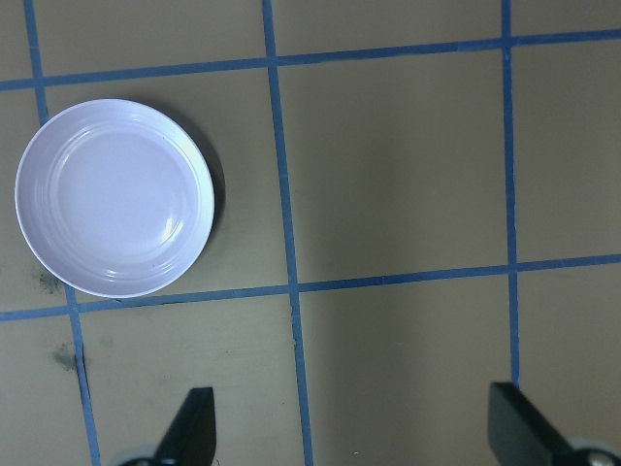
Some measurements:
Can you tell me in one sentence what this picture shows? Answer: A pale, round plate sits on a tan surface marked with a grid of blue lines, with dark gripper fingers visible at the bottom edge.
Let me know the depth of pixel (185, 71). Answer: It's 46.3 centimeters away.
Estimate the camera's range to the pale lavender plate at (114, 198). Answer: The depth is 47.3 centimeters.
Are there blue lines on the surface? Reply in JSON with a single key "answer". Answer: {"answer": "yes"}
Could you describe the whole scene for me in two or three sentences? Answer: The camera looks down on a tan surface divided into rectangles by blue lines. A smooth, pale round dish rests toward the upper left, and there are a couple of dark smudges on the surface near it. Two dark gripper fingers poke into view along the bottom edge.
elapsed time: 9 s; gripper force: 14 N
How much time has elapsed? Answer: 9 s
